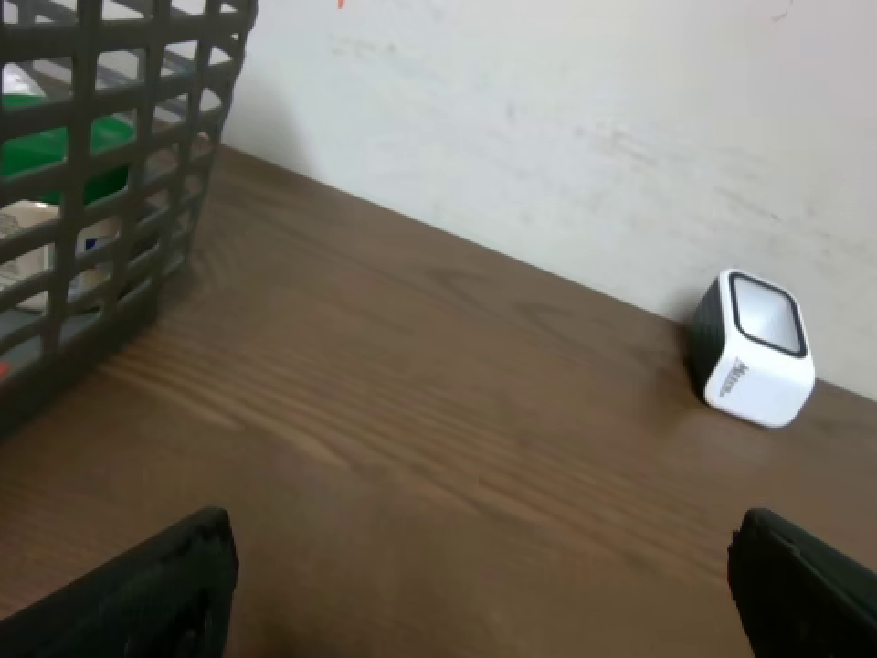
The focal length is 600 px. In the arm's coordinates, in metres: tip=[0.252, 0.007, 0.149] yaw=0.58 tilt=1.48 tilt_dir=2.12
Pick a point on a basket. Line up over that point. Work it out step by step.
Basket: pixel (77, 238)
Spot straight below the gripper: below the image
Offset right in the image ~ -0.141 m
Offset up in the image ~ 0.146 m
Image right, in the arm's axes = (cos(yaw), sin(yaw)) = (cos(0.58), sin(0.58)) = (0.836, 0.548)
Image up, in the arm's axes = (-sin(yaw), cos(yaw)) = (-0.548, 0.836)
Move = offset right * image right + offset up * image up = -0.141 * (0.836, 0.548) + 0.146 * (-0.548, 0.836) = (-0.198, 0.045) m
New position = tip + move = (0.252, 0.007) + (-0.198, 0.045) = (0.054, 0.052) m
Distance to move = sqrt((-0.198)**2 + 0.045**2) = 0.203 m
Lined up before moving (within 0.02 m)? 0.203 >= 0.02, so no
